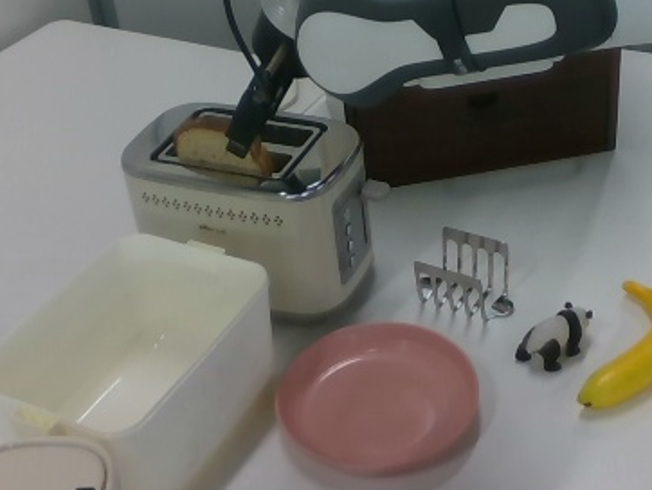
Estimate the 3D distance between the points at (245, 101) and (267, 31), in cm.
6.7
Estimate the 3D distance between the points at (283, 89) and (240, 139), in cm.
6.2
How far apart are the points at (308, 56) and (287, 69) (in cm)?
17.7
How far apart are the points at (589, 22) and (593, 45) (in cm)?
2.1
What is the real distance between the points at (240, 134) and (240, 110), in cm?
3.1
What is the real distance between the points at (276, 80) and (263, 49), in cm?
3.2
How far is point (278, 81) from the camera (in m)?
1.007
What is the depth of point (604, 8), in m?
0.703
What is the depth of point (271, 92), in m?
1.012
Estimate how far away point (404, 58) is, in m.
0.783
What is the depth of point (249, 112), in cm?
99.9
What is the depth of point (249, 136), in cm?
101.6
